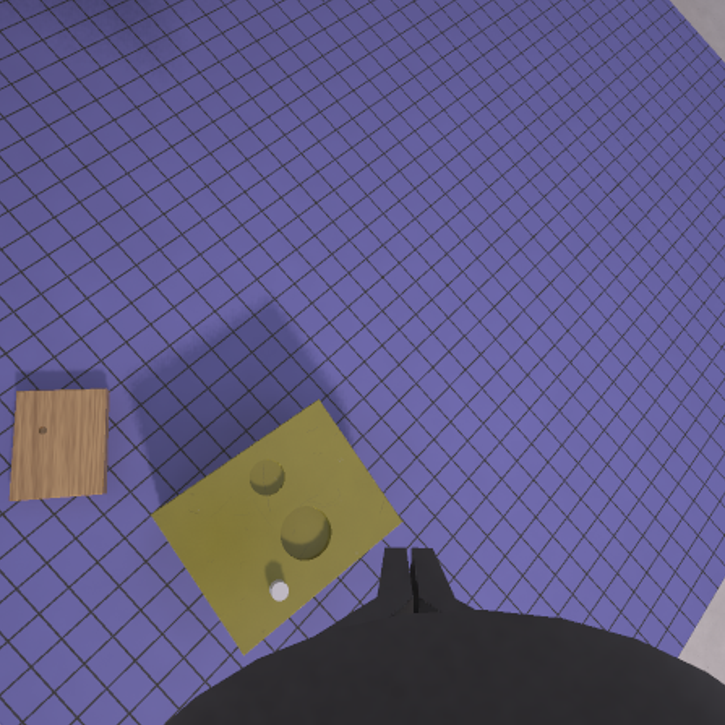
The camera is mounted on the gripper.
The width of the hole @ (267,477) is 2 cm.
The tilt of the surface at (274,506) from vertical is 90°.
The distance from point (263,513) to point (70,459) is 13 cm.
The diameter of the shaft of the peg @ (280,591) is 1 cm.
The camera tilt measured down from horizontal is 70°.
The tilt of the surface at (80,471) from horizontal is 0°.
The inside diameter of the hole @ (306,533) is 3 cm.
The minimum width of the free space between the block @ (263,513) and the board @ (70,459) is 3 cm.
